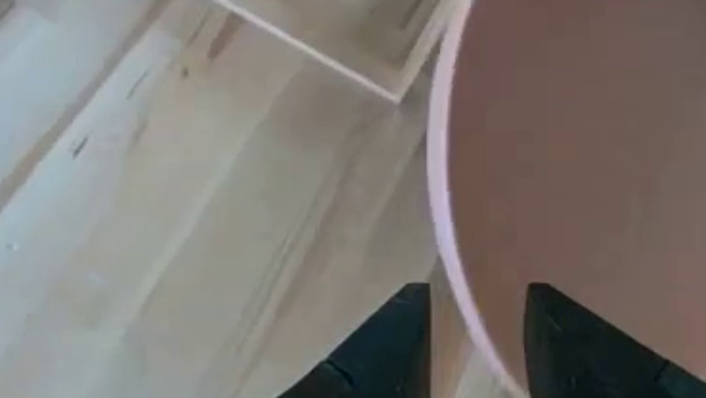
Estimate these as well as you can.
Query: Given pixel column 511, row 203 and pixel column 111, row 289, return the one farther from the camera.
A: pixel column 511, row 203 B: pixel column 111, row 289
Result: B: pixel column 111, row 289
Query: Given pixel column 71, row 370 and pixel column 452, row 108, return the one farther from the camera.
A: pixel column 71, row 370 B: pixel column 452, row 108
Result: A: pixel column 71, row 370
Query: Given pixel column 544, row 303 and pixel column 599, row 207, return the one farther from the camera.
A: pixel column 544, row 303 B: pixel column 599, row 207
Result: B: pixel column 599, row 207
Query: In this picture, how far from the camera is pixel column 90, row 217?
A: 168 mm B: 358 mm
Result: B: 358 mm
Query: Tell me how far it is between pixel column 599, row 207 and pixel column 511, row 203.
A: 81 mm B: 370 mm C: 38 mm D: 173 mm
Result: C: 38 mm
